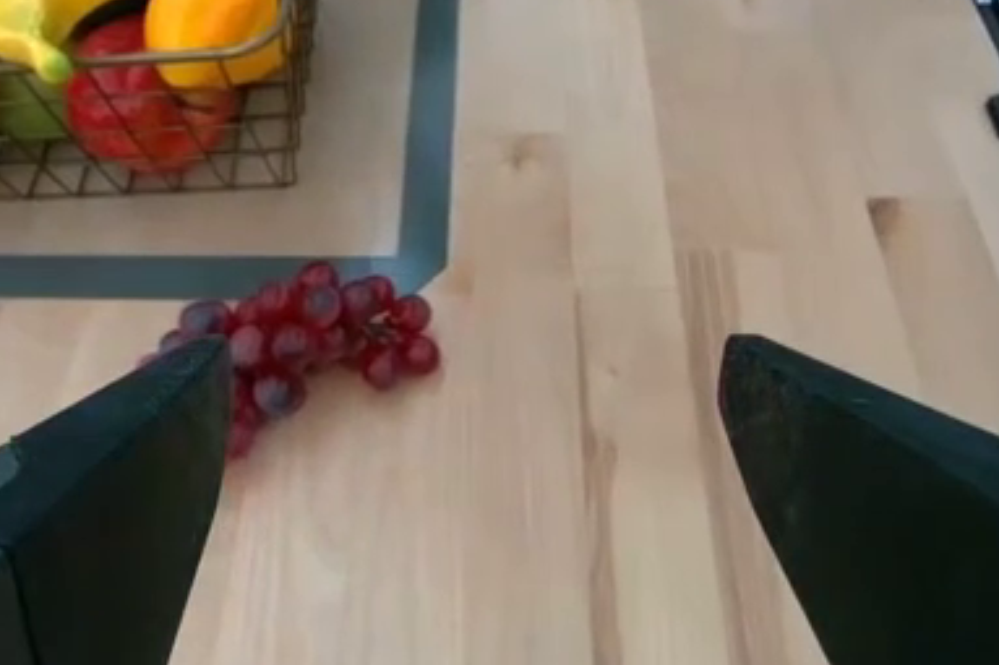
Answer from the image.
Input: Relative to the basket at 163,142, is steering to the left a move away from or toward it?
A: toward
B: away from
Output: A
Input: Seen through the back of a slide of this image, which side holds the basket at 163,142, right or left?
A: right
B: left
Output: A
